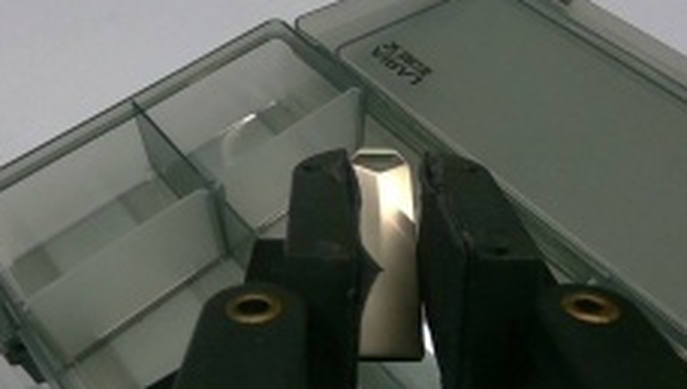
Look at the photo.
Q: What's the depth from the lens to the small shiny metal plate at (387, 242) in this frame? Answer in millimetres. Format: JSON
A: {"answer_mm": 96}
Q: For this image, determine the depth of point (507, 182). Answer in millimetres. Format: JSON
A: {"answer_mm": 250}
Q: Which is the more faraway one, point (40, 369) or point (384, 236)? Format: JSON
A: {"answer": "point (40, 369)"}
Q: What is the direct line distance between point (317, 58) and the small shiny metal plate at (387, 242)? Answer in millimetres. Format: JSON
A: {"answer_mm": 155}
